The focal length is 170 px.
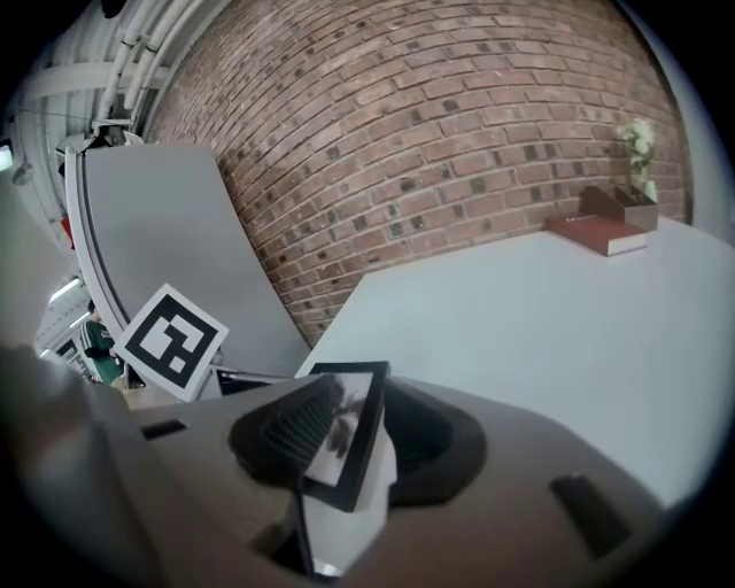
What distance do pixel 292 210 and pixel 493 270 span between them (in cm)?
62.2

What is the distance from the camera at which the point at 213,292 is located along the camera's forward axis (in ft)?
1.46

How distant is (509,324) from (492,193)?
15.70 inches

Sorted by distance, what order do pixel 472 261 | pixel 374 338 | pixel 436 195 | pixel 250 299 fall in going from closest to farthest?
pixel 374 338, pixel 472 261, pixel 436 195, pixel 250 299

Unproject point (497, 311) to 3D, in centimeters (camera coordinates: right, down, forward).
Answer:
(19.3, 2.5, 20.6)

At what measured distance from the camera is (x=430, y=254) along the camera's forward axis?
49.9cm

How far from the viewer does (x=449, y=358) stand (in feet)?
0.59

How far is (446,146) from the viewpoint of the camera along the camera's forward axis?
1.131 ft

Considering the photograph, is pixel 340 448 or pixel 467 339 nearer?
pixel 340 448

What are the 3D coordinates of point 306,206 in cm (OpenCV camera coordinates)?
(-18.4, -29.6, 53.4)

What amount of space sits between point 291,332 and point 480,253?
73.8 centimetres

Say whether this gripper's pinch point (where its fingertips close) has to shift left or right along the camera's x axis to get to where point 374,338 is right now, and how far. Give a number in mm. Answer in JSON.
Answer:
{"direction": "right", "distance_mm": 30}

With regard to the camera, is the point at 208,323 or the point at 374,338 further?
the point at 374,338

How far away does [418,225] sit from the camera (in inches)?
18.49

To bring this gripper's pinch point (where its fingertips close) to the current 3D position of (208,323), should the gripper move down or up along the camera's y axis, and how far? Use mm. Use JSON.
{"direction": "up", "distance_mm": 31}

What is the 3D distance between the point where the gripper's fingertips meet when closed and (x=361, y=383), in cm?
9.3

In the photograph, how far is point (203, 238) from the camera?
431 millimetres

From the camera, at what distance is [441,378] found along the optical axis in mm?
163

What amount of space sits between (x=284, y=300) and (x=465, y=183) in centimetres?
82.5

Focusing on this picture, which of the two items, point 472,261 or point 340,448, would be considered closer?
point 340,448

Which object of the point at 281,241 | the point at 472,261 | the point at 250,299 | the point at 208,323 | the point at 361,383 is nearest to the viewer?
the point at 208,323

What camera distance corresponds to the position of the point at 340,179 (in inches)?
18.37

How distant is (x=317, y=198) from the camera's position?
512 mm

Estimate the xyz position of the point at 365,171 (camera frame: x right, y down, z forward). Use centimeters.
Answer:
(1.5, -35.1, 43.7)

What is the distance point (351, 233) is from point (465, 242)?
349mm

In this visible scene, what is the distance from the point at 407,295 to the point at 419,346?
150 mm

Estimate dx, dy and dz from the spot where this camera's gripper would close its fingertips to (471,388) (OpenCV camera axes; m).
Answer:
(0.114, 0.039, 0.032)
